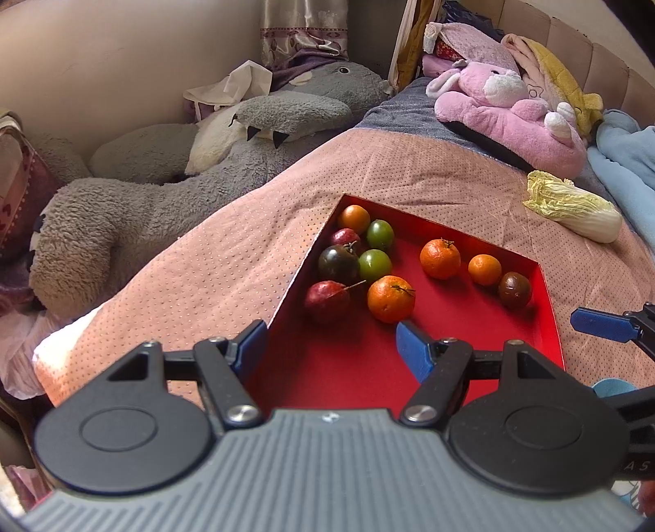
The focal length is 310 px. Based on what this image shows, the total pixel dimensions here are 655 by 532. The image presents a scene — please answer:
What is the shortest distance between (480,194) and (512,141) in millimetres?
179

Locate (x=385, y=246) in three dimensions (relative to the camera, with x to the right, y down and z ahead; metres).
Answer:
(0.051, -0.005, 0.288)

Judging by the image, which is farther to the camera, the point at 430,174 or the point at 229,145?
the point at 229,145

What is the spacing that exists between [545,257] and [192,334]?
41.9 cm

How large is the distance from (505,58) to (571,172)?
2.596 feet

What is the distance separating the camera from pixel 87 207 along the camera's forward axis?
0.45 m

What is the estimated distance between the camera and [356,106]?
3.457 ft

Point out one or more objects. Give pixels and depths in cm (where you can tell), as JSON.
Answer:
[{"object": "pink plush toy", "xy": [508, 118], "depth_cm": 49.1}, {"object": "blue plate", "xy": [612, 386]}, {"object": "dark tomato", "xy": [337, 262], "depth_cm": 23.5}, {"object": "big grey plush", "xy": [164, 197], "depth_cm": 64.1}, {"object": "brown fruit", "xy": [514, 290], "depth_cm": 25.3}, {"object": "blue blanket", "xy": [625, 163]}]

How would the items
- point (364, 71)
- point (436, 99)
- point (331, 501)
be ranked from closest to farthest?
point (331, 501), point (436, 99), point (364, 71)

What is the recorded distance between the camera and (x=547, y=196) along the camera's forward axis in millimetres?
407

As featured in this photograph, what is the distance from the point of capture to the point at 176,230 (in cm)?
60.6

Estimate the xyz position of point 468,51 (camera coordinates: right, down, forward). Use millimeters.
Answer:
(518, -767, 891)

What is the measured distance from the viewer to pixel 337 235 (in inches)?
10.58

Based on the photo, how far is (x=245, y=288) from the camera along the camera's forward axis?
0.25 meters

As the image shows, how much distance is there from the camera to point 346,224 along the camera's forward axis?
0.960 feet

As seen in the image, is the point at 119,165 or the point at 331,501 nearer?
the point at 331,501

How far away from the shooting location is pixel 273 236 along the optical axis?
0.994ft

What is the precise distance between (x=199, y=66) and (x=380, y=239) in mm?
1152
